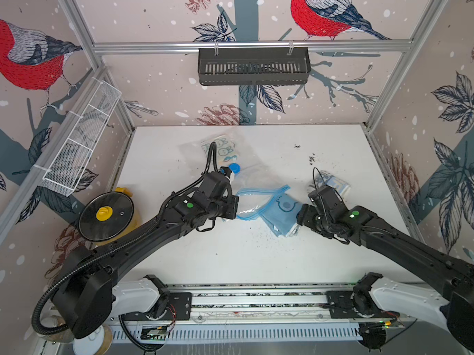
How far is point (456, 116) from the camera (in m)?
0.73
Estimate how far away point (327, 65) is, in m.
1.04
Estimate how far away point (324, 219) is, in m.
0.69
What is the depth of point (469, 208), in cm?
71.2
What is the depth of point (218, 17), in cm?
89.4
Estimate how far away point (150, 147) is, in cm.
117.8
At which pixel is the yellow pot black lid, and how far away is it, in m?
(106, 214), 0.791 m
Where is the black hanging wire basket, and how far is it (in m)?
(216, 66), 0.954 m
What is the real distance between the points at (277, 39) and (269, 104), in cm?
32.2
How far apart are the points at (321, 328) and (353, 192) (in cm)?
48.4
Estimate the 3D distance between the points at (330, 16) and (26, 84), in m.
0.97
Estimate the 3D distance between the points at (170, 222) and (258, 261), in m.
0.45
